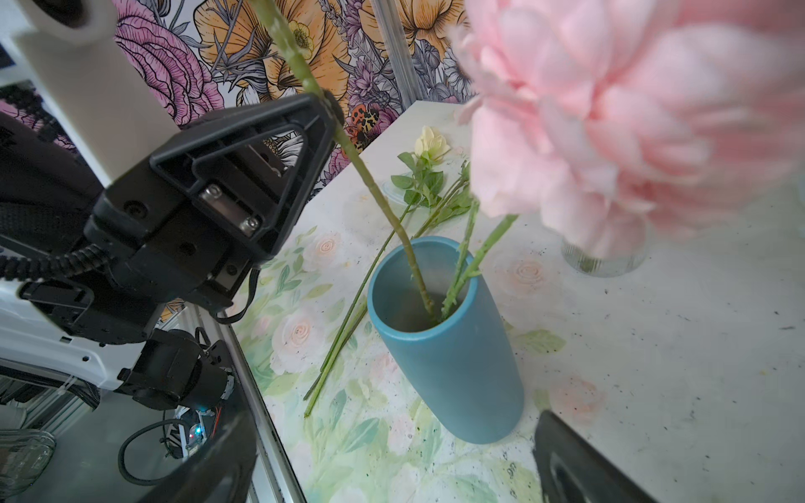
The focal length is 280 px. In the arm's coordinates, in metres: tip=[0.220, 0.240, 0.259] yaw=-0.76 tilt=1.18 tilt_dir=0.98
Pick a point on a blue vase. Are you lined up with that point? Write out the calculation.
Blue vase: at (449, 348)
Where the gripper would land, going straight down: (489, 481)
Gap right in the picture ≈ 0.012 m, after correcting for the viewing angle (in raw pixels, the point is left of the landing spot)
Gap up in the picture ≈ 0.045 m
Picture right, in the arm's axes = (cos(yaw), sin(yaw)) = (cos(-0.76), sin(-0.76)) = (0.725, -0.689)
Picture up, in the arm's axes = (-sin(yaw), cos(yaw)) = (0.689, 0.725)
Move = gap right × picture right + gap up × picture up = 0.012 × (0.725, -0.689) + 0.045 × (0.689, 0.725) = (0.040, 0.024) m
Target = tip + move = (0.220, 0.240) + (0.040, 0.024) = (0.260, 0.264) m
Distance to move = √(0.040² + 0.024²) = 0.047 m
Lined up (within 0.02 m)? 0.047 ≥ 0.02, so no
